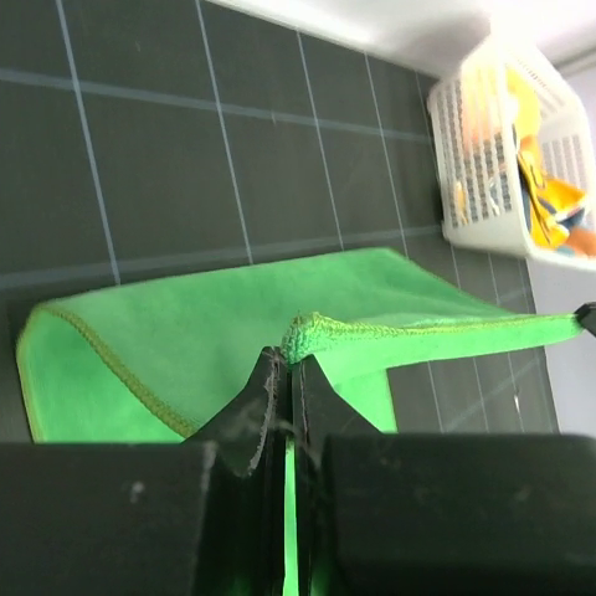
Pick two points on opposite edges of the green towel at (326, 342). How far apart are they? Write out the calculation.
Real span ≈ 34.2 cm
Opposite edges: (17, 358), (580, 329)
Span in pixels = sqrt((580 - 17)^2 + (358 - 329)^2) = 564 px
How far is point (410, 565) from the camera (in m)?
0.029
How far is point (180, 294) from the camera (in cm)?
29.1
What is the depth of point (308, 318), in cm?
13.9
